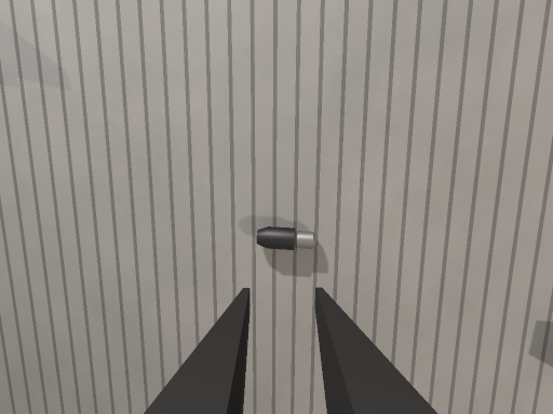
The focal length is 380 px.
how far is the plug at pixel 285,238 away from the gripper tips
10.7 cm
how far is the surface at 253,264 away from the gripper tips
13.0 cm
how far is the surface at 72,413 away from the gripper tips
27.4 cm
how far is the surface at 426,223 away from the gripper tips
14.9 cm
